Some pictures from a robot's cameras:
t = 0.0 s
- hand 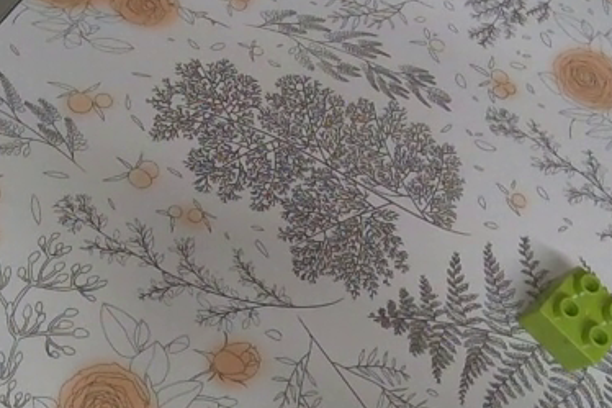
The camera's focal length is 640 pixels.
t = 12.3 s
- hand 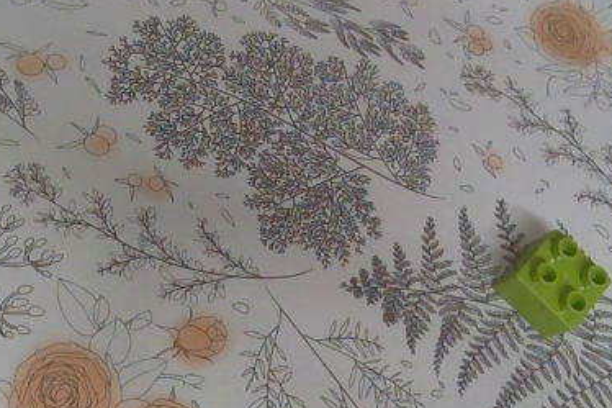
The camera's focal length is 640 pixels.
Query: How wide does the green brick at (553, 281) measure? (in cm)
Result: 3.3
